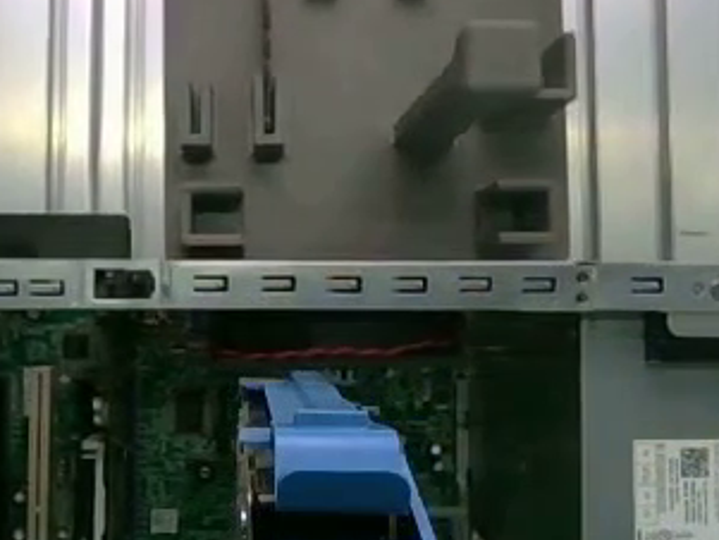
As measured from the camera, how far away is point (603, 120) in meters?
0.520

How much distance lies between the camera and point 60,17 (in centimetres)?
48.6

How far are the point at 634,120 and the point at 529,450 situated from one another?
0.704ft

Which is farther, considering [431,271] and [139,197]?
[139,197]

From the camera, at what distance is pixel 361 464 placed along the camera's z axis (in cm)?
12.0

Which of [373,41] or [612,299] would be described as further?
[373,41]

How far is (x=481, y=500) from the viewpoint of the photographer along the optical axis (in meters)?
0.458

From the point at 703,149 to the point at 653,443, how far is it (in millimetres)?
237

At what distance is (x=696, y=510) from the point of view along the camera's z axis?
0.344 meters

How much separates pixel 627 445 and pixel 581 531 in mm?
34

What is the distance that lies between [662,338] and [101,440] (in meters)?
0.222

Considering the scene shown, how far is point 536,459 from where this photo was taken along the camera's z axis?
1.270 feet

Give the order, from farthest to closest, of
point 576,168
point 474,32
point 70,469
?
point 576,168
point 70,469
point 474,32

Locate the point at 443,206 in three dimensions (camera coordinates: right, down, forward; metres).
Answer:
(0.042, -0.032, 0.495)

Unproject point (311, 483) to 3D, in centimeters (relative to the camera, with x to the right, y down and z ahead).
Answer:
(-0.6, 2.7, 11.8)

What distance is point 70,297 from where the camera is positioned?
0.989ft

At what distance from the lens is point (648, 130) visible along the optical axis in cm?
52.4

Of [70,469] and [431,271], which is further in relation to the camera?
[70,469]

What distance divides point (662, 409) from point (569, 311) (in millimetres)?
52

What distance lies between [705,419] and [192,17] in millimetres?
307

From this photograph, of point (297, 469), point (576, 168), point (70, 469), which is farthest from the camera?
point (576, 168)

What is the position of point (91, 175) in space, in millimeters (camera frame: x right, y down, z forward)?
(-138, -49, 479)

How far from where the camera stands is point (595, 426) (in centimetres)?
34.1
